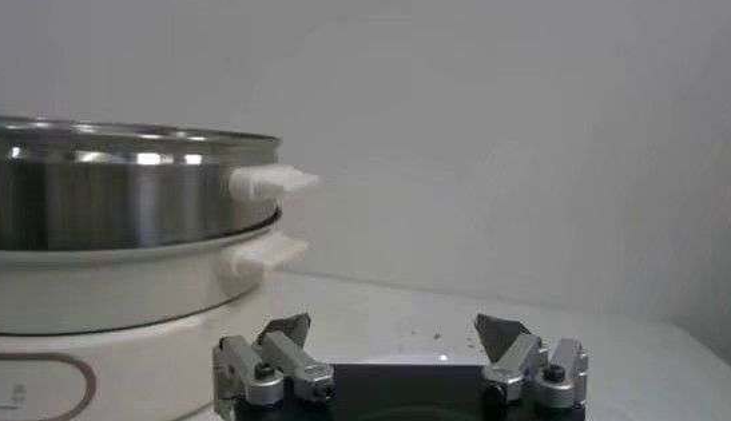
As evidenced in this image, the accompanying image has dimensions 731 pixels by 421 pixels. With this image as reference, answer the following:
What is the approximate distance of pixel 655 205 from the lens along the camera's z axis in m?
0.60

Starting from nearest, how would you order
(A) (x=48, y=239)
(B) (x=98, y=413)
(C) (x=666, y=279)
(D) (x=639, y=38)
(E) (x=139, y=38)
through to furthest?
1. (A) (x=48, y=239)
2. (B) (x=98, y=413)
3. (D) (x=639, y=38)
4. (C) (x=666, y=279)
5. (E) (x=139, y=38)

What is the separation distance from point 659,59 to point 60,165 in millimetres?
672

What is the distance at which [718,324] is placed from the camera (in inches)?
24.21

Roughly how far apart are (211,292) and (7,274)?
0.13 m

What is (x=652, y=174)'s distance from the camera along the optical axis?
23.50 inches

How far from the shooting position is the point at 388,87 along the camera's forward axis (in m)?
0.64

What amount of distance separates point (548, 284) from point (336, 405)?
584 mm

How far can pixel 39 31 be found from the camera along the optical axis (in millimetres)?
749

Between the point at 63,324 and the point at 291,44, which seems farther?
the point at 291,44

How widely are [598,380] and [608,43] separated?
430 mm

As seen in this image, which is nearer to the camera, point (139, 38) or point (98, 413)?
point (98, 413)

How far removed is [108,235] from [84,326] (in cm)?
6.8

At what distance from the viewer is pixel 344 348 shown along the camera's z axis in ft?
1.59

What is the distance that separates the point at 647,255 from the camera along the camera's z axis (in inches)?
24.29

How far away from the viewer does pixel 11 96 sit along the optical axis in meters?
0.78

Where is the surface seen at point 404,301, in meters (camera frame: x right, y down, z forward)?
(0.056, 0.132, 0.632)

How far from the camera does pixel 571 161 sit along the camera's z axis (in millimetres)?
614

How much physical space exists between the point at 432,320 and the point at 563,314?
0.21 metres

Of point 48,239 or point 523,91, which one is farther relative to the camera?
point 523,91

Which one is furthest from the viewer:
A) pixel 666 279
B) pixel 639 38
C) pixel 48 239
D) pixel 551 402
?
pixel 666 279

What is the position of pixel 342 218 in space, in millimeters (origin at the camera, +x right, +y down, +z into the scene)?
(-35, 13, 690)

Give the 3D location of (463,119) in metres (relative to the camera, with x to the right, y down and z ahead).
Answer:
(0.141, -0.131, 0.631)
